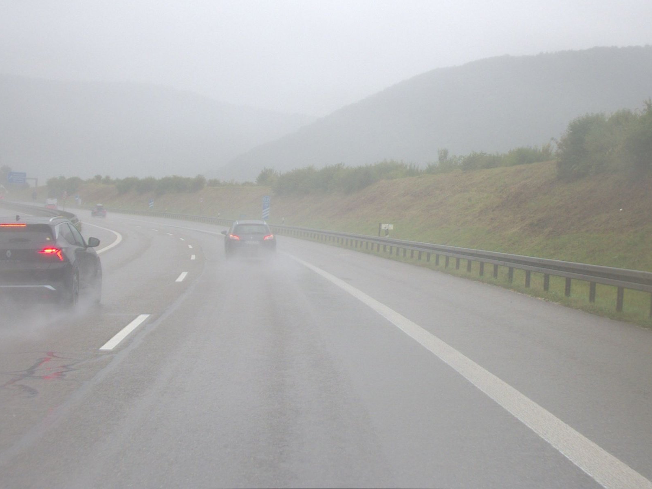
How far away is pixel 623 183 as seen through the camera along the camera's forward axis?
53274mm

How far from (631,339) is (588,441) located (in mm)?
8402

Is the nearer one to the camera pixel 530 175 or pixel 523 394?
pixel 523 394

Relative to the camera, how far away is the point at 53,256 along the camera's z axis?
66.1 feet

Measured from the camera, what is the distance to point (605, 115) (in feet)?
201

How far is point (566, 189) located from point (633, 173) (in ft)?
27.0

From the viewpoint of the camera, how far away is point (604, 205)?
167 ft

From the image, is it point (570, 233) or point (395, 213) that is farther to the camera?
point (395, 213)

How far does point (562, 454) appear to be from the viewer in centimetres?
896

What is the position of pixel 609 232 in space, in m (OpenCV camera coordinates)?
(8.90, -0.36, 43.89)

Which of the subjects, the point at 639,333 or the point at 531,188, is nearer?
the point at 639,333

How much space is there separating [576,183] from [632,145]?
1085 cm

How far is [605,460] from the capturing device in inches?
354

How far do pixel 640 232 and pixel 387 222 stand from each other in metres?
21.5

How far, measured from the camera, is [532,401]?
39.1ft

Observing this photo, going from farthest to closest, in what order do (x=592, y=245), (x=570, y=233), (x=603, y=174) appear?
(x=603, y=174) > (x=570, y=233) > (x=592, y=245)

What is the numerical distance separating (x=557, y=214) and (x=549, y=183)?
1154cm

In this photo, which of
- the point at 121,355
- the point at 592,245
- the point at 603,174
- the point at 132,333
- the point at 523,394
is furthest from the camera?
the point at 603,174

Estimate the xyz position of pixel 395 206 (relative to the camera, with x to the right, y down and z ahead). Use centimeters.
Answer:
(306, -164, 6127)

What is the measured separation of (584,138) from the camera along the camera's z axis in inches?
2435

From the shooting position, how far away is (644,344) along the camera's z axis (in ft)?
55.9

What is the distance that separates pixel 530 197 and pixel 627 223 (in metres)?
22.6

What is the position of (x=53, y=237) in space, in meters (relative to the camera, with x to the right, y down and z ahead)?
(-3.94, -0.10, 20.17)
